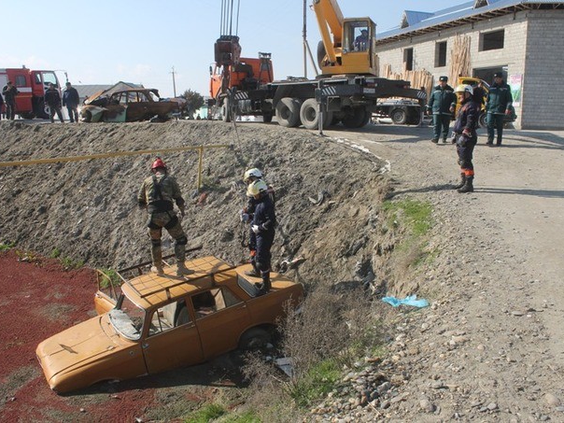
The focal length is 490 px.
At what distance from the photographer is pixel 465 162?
862 cm

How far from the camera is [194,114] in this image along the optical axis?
3842 cm

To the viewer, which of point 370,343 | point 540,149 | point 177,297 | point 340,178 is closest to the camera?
point 370,343

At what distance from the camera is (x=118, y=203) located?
1341cm

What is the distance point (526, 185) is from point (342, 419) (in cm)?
709

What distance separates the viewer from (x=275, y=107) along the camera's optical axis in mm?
16849

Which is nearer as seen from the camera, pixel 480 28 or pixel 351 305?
pixel 351 305

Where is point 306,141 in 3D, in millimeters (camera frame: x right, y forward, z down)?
(636, 12648, -1797)

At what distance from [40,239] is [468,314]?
11.8m

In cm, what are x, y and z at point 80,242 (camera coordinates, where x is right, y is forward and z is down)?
(-518, 1278, 79)

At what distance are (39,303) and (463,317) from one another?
8.61 metres

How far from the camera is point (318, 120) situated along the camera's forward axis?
14313 millimetres

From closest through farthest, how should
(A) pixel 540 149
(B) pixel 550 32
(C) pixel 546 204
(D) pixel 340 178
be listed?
(C) pixel 546 204 → (D) pixel 340 178 → (A) pixel 540 149 → (B) pixel 550 32

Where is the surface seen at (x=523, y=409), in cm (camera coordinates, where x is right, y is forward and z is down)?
(186, 377, 153)

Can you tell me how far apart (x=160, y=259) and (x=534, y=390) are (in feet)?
17.1

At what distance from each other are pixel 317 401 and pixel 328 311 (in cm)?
184

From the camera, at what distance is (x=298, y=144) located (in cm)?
1255

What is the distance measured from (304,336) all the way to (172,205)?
293cm

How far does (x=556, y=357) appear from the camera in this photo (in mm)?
4327

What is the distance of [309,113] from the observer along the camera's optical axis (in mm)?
15567

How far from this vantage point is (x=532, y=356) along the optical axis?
4384 millimetres

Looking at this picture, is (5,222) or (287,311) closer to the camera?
(287,311)

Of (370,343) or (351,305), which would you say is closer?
(370,343)
